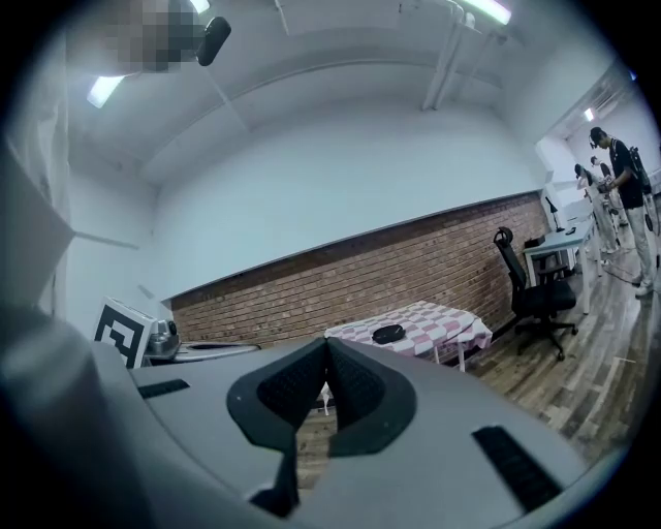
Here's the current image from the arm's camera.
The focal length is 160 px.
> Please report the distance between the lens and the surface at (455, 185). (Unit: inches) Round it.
Around 45 inches.
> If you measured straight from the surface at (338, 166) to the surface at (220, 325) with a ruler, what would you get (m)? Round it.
Straight line: 1.92 meters.
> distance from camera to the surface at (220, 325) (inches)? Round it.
I'd estimate 53 inches.
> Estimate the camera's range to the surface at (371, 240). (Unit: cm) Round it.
The surface at (371, 240) sits about 130 centimeters away.
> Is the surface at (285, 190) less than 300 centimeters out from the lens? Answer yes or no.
Yes
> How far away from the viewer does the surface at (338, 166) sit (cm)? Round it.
The camera is 126 centimeters from the surface at (338, 166).
